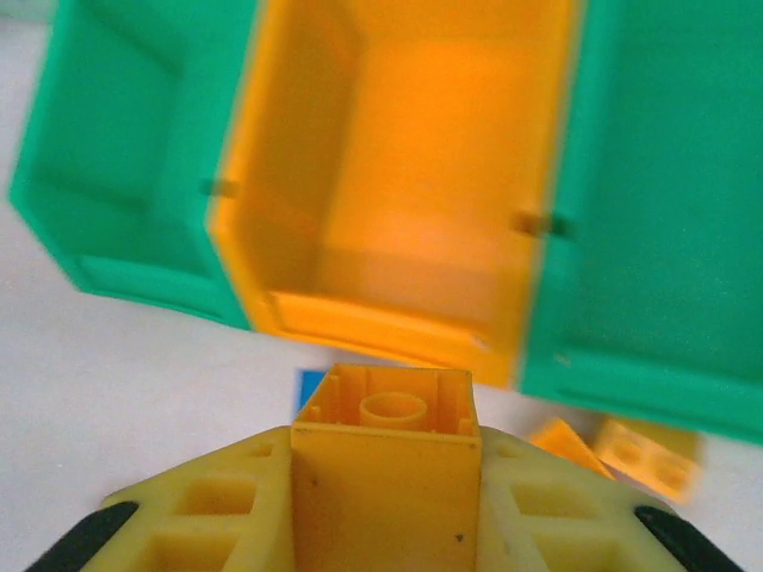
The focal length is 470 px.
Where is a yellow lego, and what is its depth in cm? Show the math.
Pixel: (658, 455)
Edges: (639, 480), (660, 426)
Size in the image = √((660 − 639)² + (480 − 426)²) = 58 px
Real size ≈ 2.2 cm
Depth = focal length × real size / size in the image = 470 × 2.2 / 58 = 17.8 cm
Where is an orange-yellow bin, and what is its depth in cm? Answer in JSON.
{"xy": [390, 163], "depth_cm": 24.4}
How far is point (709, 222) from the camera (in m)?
0.196
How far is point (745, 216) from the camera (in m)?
0.193
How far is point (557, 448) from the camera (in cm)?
18.6
